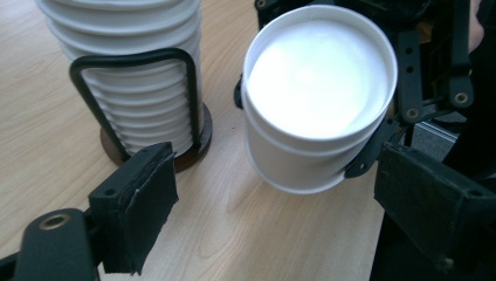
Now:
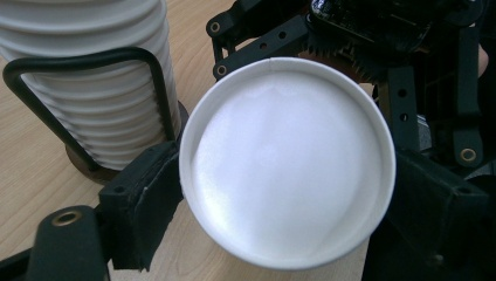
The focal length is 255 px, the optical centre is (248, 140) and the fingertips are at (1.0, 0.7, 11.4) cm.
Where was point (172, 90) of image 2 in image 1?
[200, 89]
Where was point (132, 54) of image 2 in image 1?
[173, 54]
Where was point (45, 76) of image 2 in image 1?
[99, 71]
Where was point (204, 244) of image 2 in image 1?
[223, 231]
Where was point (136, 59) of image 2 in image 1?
[175, 58]
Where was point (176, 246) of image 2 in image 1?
[198, 232]
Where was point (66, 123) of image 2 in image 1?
[108, 115]
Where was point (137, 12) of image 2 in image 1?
[180, 18]
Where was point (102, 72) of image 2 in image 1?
[146, 68]
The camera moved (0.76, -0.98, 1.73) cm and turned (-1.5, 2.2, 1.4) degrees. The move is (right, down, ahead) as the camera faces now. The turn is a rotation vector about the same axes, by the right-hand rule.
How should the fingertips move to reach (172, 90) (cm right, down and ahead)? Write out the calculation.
In image 1: (200, 89)
Lens distortion: small
With the camera's turn undone = (200, 89) rotated by (1.5, -2.2, -1.4) degrees = (188, 83)
Parallax in x = 188 − 172 = 16 px
Pixels from centre = 188 − 248 = -60 px
Depth = (focal length × move right − pixels from centre × move ahead) / parallax = (255 × 0.76 − (-60) × 1.73) / 16 = (193.8 − (-103.8)) / 16 = 297.6 / 16 = 18.6 cm
Right of the camera = (x − centre x) × depth / focal length = (172 − 248) × 18.6 / 255 = -5.5 cm
Down from the camera = (y − centre y) × depth / focal length = (90 − 140) × 18.6 / 255 = -3.6 cm
From the fingertips = (right, down, depth) − fingertips = (-5.5, -3.6, 18.6) − (1.0, 0.7, 11.4) = (-6.5, -4.3, 7.2) cm
Between the fingers? no
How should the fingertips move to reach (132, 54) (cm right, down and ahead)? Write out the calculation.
In image 1: (173, 54)
Lens distortion: small
With the camera's turn undone = (173, 54) rotated by (1.5, -2.2, -1.4) degrees = (159, 47)
Parallax in x = 159 − 132 = 27 px
Pixels from centre = 159 − 248 = -89 px
Depth = (focal length × move right − pixels from centre × move ahead) / parallax = (255 × 0.76 − (-89) × 1.73) / 27 = (193.8 − (-153.97)) / 27 = 347.77 / 27 = 12.9 cm
Right of the camera = (x − centre x) × depth / focal length = (132 − 248) × 12.9 / 255 = -5.9 cm
Down from the camera = (y − centre y) × depth / focal length = (54 − 140) × 12.9 / 255 = -4.4 cm
From the fingertips = (right, down, depth) − fingertips = (-5.9, -4.4, 12.9) − (1.0, 0.7, 11.4) = (-6.9, -5.1, 1.5) cm
Between the fingers? no
